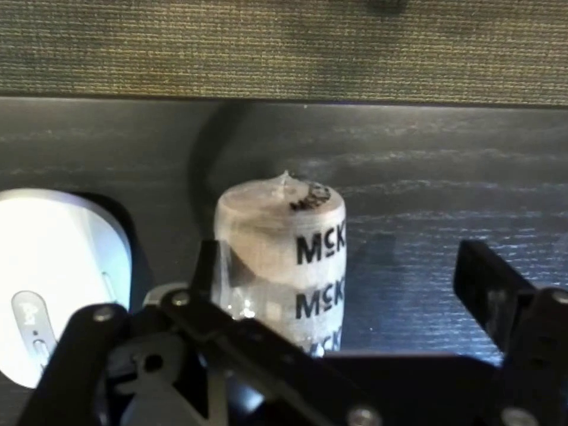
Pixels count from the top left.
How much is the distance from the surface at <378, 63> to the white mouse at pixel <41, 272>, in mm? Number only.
843
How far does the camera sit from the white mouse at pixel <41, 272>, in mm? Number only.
159
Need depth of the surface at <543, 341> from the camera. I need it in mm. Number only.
95
